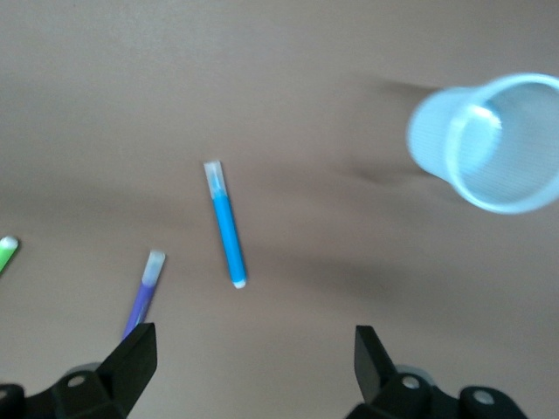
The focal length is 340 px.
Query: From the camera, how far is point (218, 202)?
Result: 33 cm
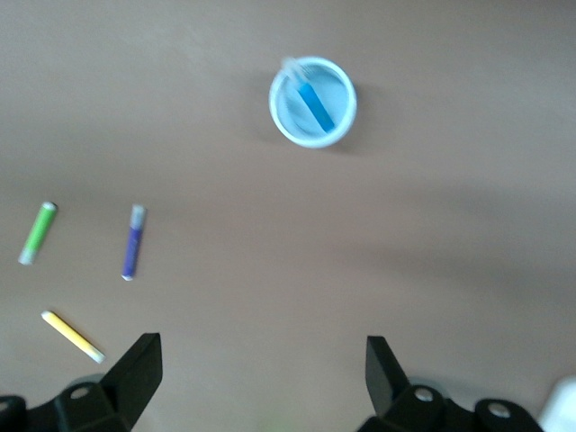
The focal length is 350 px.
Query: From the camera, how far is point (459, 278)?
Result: 50 cm
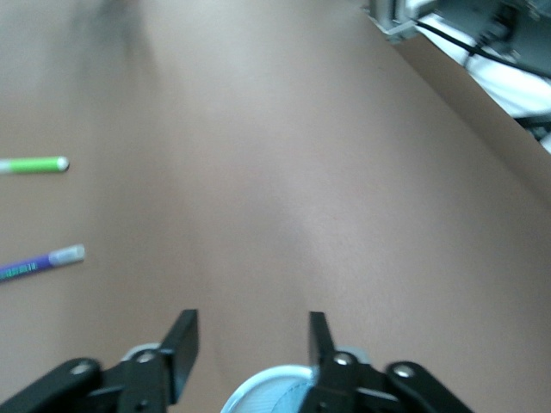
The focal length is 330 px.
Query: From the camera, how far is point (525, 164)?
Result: 30 cm
